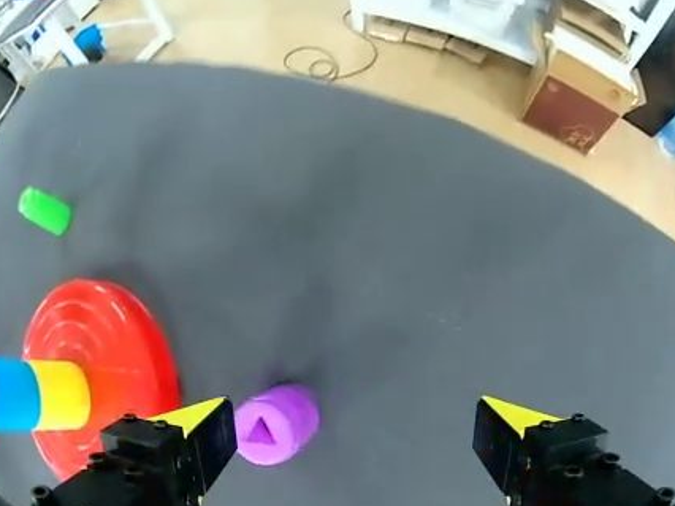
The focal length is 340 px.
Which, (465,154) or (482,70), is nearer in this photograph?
(465,154)

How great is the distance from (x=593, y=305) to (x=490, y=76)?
1.356 meters

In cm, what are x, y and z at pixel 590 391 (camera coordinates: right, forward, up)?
(16.5, 16.0, -8.7)

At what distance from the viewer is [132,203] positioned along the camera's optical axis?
23.1 cm

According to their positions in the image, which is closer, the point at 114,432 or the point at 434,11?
the point at 114,432

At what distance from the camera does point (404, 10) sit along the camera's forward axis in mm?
1120

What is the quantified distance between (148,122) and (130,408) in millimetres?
239

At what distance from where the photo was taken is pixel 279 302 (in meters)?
0.196

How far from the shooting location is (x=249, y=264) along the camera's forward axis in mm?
205

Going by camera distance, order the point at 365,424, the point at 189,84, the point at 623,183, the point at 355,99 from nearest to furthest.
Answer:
1. the point at 365,424
2. the point at 355,99
3. the point at 189,84
4. the point at 623,183

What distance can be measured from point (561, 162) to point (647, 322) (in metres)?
1.123

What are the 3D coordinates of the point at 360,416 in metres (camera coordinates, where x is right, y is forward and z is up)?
(0.012, 0.172, -0.091)

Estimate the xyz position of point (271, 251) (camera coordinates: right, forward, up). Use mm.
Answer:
(-41, 207, 1)

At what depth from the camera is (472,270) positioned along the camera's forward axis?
192mm

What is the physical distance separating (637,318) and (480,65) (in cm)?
140.3

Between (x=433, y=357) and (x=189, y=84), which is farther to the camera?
(x=189, y=84)

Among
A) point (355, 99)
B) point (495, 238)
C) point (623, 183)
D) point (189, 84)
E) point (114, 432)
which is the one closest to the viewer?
point (114, 432)

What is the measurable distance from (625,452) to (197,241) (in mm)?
343

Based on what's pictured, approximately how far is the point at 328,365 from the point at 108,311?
0.501ft

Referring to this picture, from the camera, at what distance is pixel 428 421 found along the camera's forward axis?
16.8cm

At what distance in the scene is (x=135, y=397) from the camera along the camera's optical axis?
16.7 cm

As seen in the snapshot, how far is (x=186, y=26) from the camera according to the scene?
4.989 ft

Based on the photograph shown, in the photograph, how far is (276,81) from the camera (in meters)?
0.253
